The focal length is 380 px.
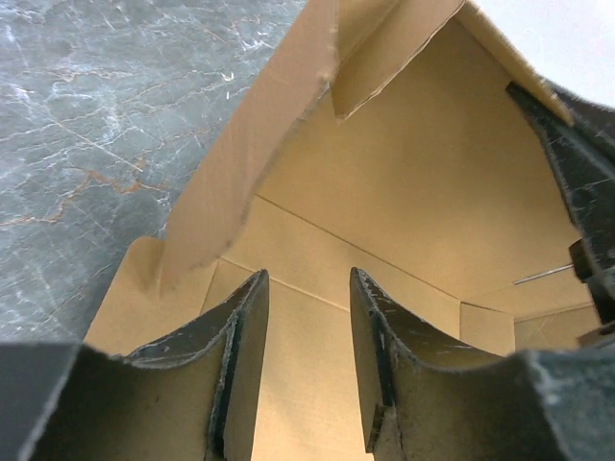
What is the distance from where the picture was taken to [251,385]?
0.346 ft

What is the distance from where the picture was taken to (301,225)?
0.304 m

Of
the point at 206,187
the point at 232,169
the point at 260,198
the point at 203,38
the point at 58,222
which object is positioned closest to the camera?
the point at 232,169

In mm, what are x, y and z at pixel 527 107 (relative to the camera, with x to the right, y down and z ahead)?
(94, -55, 164)

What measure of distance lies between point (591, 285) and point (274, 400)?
19.0 centimetres

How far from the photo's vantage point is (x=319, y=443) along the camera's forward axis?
0.830 ft

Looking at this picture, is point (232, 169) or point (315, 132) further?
point (315, 132)

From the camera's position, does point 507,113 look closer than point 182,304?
Yes

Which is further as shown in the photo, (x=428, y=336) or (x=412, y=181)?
(x=412, y=181)

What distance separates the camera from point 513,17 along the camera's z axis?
2.010 feet

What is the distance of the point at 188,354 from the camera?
0.236ft

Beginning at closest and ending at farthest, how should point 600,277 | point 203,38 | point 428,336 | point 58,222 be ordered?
point 428,336
point 600,277
point 58,222
point 203,38

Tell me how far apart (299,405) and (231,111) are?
0.750ft

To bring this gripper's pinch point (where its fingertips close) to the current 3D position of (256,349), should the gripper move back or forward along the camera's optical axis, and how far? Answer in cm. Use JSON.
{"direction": "back", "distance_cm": 3.7}

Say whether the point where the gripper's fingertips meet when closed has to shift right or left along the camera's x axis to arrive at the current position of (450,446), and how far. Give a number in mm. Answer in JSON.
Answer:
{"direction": "right", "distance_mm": 20}

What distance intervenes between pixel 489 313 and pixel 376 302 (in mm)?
319

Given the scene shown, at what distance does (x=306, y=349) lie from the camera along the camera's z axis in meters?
0.272

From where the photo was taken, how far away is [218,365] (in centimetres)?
7.0

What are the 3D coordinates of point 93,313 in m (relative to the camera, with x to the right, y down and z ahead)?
(-0.123, 0.046, 0.210)

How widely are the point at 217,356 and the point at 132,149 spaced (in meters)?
0.221

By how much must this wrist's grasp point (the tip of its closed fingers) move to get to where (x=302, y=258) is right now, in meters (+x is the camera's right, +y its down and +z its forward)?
(-0.007, 0.003, 0.146)

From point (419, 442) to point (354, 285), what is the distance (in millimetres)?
72

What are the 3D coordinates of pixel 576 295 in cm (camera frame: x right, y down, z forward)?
(23.1, 5.6, 32.7)

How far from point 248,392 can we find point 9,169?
0.667 feet

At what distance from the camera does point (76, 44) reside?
0.827 ft

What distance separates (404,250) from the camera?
0.321 metres

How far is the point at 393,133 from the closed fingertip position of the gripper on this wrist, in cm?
11.6
